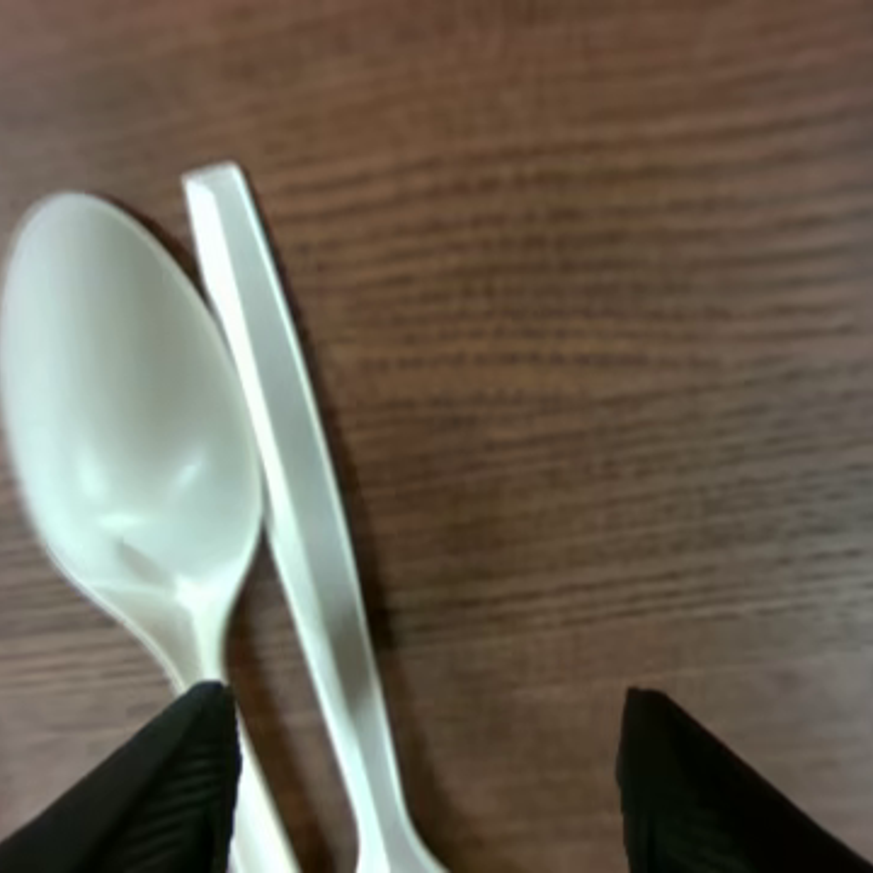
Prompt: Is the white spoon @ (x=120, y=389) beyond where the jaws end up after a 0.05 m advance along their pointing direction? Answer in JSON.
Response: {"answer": false}

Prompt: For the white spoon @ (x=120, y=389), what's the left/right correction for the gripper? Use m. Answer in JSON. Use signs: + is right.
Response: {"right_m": -0.044}

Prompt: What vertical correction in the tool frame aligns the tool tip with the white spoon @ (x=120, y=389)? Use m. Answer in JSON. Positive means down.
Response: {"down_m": -0.031}

